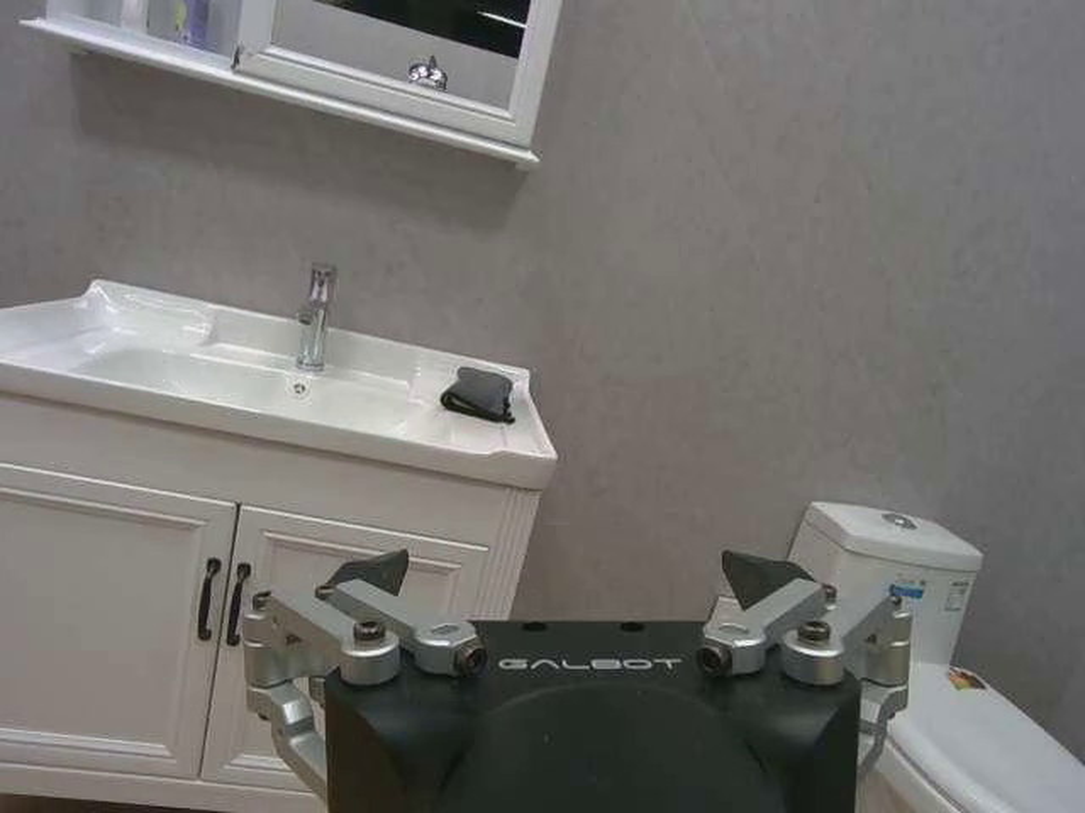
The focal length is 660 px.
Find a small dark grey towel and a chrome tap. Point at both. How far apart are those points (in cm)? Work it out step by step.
Small dark grey towel: pixel (480, 393), depth ≈ 112.3 cm
Chrome tap: pixel (322, 278), depth ≈ 110.7 cm
Offset in the image plane ≈ 32.8 cm
Depth offset = 112.3 - 110.7 = 1.6 cm
Straight-line distance = sqrt(offset in the image plane^2 + depth offset^2) = sqrt(32.8^2 + 1.6^2) = 32.8 cm
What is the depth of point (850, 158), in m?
1.239
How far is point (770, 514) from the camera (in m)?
1.415
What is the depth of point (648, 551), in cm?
140.8
